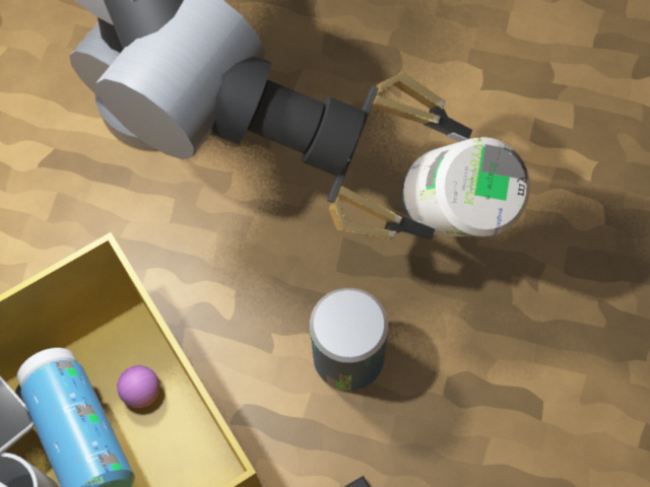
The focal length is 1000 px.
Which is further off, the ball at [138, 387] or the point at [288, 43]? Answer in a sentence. Depth comparison of the ball at [138, 387] and the point at [288, 43]: the farther is the point at [288, 43].
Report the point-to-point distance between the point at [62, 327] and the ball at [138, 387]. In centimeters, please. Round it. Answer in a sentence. The estimated distance from the ball at [138, 387] to the point at [62, 327] is 10 centimeters.
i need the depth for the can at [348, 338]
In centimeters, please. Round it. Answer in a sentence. Seen from the camera, the can at [348, 338] lies at a depth of 93 centimeters.
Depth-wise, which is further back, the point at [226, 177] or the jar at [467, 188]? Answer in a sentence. Of the point at [226, 177] and the jar at [467, 188], the one farther from the camera is the point at [226, 177].
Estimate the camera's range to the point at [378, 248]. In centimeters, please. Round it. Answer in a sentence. Relative to the camera, the point at [378, 248] sits at a depth of 109 centimeters.
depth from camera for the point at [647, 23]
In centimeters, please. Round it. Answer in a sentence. From the viewpoint of this photo, the point at [647, 23] is 119 centimeters away.
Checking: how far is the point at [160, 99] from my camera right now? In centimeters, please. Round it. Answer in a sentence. From the lens, the point at [160, 99] is about 82 centimeters away.
